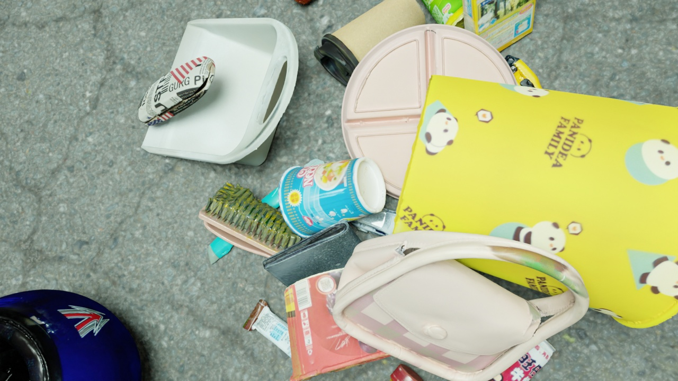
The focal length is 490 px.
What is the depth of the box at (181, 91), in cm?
68.6
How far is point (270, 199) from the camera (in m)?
0.684
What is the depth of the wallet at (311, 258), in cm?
62.4
